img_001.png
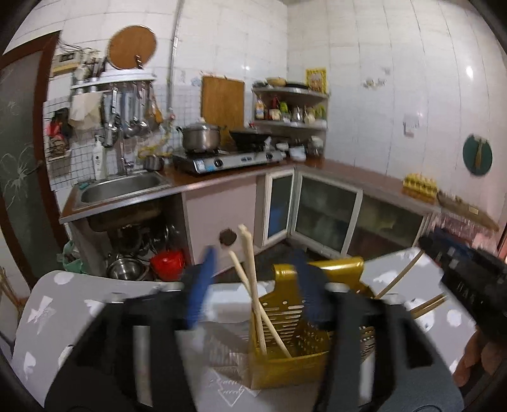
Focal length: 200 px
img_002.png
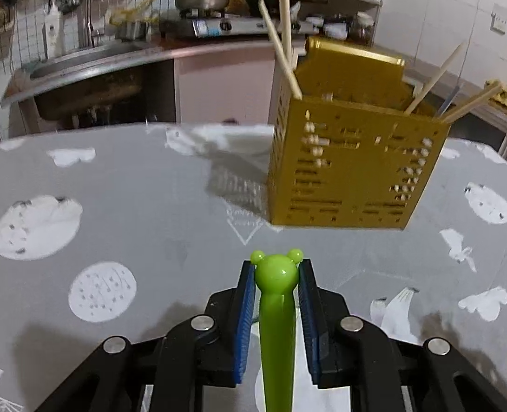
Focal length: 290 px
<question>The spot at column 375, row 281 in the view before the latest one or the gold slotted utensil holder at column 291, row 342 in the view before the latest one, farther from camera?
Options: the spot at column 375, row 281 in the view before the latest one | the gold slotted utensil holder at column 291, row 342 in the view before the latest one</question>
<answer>the spot at column 375, row 281 in the view before the latest one</answer>
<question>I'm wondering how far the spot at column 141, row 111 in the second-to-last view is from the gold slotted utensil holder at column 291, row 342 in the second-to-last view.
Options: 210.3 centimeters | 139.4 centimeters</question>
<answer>139.4 centimeters</answer>
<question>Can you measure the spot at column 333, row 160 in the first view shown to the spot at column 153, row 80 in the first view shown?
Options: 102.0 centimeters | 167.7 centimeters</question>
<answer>167.7 centimeters</answer>
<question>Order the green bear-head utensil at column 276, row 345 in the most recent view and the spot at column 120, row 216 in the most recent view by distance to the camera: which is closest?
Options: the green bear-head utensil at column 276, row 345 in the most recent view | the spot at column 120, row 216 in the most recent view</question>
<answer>the green bear-head utensil at column 276, row 345 in the most recent view</answer>
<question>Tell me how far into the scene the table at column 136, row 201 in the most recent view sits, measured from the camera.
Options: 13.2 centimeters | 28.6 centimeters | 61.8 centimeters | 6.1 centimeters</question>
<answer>28.6 centimeters</answer>
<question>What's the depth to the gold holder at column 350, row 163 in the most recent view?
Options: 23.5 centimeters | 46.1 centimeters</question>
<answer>23.5 centimeters</answer>
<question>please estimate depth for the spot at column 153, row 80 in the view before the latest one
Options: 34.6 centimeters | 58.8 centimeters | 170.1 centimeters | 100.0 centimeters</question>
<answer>100.0 centimeters</answer>
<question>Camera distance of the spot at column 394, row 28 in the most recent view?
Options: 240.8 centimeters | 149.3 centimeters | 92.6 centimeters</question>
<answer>149.3 centimeters</answer>
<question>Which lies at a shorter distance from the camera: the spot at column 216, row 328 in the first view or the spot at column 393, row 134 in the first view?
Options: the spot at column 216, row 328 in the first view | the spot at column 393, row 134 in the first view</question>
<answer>the spot at column 216, row 328 in the first view</answer>
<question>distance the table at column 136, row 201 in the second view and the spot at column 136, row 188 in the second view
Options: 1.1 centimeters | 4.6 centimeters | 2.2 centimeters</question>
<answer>2.2 centimeters</answer>
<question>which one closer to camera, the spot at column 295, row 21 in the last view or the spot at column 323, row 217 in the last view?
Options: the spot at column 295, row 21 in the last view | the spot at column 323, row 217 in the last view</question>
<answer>the spot at column 323, row 217 in the last view</answer>
